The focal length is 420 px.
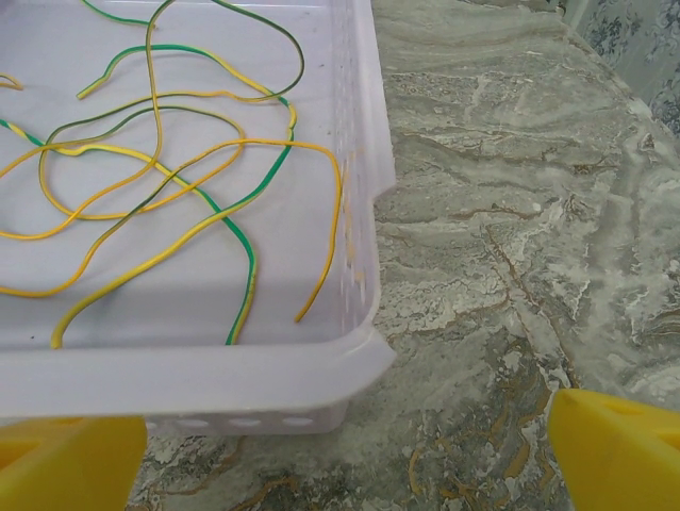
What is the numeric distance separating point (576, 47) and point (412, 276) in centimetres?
25.3

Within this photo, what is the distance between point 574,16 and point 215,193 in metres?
0.40

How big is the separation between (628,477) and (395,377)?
85 millimetres

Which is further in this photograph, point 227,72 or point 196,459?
point 227,72

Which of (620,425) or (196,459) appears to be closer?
(620,425)

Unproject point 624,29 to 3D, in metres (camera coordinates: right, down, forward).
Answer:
(0.245, -0.195, 0.355)

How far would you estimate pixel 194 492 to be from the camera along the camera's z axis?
126 mm

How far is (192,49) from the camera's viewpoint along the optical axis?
263 millimetres

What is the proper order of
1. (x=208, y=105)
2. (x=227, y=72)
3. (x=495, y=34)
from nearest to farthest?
(x=208, y=105), (x=227, y=72), (x=495, y=34)

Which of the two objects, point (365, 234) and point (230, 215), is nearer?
point (365, 234)

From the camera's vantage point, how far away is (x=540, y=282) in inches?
6.96

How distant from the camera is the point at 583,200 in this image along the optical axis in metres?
0.21

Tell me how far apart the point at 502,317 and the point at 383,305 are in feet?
0.16

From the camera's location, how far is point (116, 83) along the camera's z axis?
24.5 centimetres

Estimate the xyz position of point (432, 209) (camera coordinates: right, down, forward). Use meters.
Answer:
(0.045, -0.022, 0.200)

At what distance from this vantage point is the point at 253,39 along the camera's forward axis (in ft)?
0.92

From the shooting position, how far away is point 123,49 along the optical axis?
0.875ft

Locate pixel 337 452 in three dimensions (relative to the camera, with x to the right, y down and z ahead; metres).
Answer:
(-0.001, 0.064, 0.134)

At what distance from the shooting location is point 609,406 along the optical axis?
0.262ft

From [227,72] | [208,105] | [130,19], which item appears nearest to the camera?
[208,105]

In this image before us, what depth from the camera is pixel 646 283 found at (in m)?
0.18

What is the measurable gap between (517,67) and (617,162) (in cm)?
10.1

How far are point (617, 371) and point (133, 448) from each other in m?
0.16
